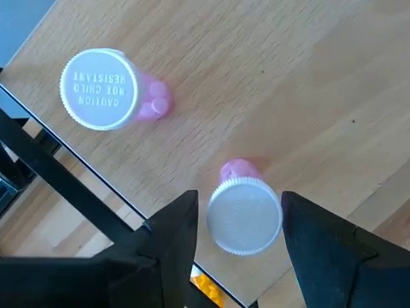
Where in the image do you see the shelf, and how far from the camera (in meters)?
[303,85], 0.144 meters

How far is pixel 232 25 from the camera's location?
144mm

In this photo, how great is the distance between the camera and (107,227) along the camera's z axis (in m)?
0.129

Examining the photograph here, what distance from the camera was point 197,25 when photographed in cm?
14.5

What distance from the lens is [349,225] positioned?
0.074 metres

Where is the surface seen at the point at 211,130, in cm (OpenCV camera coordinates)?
(0.4, -1.3, 15.2)

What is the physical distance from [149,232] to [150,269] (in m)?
0.020

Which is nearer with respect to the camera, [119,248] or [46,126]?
[119,248]

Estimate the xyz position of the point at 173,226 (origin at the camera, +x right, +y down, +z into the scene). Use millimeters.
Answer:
(-8, 19, 73)

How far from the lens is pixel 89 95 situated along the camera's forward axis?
3.65 inches

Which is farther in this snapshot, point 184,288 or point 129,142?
point 129,142

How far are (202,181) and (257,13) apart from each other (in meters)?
0.093

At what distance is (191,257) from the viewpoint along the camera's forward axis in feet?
0.296

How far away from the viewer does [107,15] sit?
0.149 meters

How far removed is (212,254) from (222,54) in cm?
11.3

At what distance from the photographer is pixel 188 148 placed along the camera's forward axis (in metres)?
0.155

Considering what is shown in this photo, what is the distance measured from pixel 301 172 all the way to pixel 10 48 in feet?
4.772

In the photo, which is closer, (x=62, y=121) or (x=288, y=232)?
(x=288, y=232)
